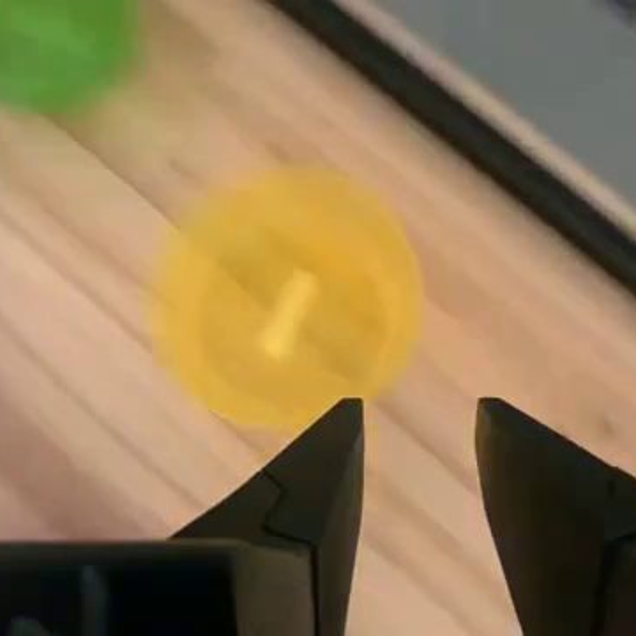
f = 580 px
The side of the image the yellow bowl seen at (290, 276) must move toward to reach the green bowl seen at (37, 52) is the left.
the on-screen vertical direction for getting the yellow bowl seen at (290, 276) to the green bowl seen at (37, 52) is up
